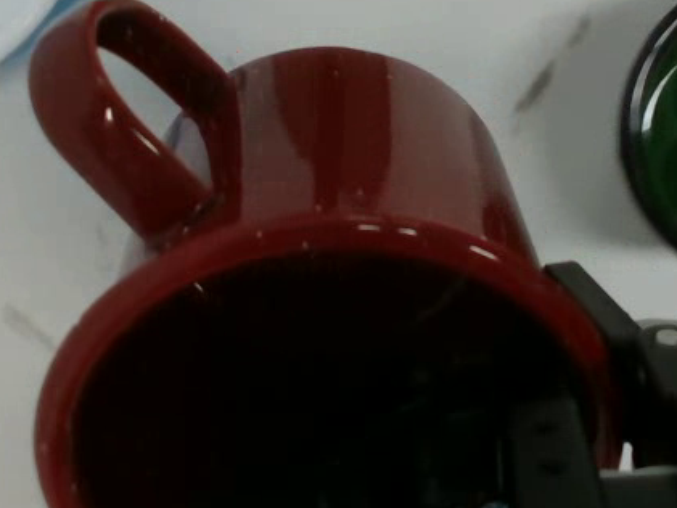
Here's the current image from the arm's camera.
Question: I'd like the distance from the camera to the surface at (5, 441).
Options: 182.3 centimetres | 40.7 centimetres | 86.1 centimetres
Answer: 40.7 centimetres

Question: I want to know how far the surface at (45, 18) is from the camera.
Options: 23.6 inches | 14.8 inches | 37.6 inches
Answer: 14.8 inches

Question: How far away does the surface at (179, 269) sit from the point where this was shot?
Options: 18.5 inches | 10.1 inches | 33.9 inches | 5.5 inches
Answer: 5.5 inches

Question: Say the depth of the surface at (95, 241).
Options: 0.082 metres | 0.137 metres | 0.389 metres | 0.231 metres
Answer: 0.389 metres

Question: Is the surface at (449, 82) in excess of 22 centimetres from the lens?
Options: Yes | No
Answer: Yes

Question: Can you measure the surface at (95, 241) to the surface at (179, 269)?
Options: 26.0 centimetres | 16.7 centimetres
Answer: 26.0 centimetres

